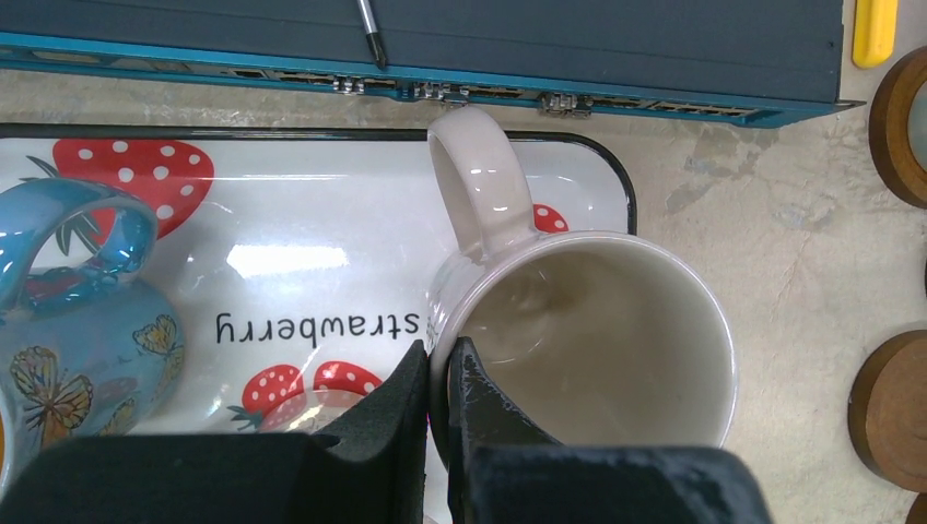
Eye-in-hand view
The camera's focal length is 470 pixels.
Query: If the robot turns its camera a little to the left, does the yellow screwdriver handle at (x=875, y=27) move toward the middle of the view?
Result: No
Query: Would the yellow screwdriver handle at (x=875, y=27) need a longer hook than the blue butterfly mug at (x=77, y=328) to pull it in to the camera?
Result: Yes
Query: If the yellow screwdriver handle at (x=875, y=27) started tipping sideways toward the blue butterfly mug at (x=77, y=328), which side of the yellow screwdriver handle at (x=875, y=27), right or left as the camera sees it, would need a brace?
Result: Left
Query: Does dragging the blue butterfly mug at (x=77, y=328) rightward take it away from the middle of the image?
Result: No
